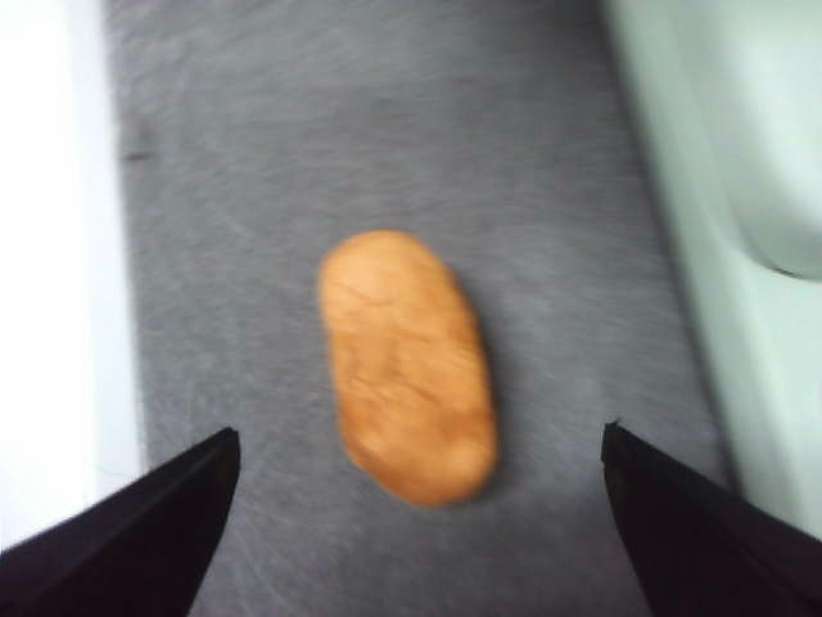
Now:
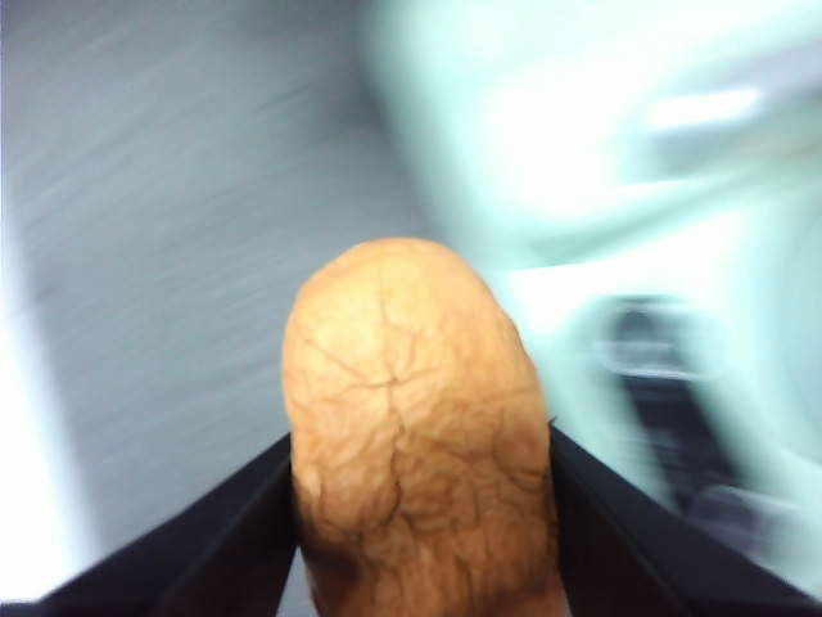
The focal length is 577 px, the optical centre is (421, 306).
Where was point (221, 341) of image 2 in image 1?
hidden
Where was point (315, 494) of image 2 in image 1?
moved
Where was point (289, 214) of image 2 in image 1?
[460, 132]
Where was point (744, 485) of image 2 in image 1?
out of view
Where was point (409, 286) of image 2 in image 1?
moved
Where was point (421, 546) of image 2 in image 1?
moved
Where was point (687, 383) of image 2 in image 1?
out of view
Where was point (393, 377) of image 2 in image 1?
moved
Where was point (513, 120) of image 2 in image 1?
out of view
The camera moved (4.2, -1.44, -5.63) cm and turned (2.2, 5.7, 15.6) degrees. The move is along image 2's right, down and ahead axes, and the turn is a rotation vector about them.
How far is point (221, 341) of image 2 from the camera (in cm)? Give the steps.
In image 1: hidden, so can't triangulate
Estimated depth ≈ 28.1 cm
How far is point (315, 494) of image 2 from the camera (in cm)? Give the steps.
In image 1: it moved, so can't triangulate
Estimated depth ≈ 9.6 cm
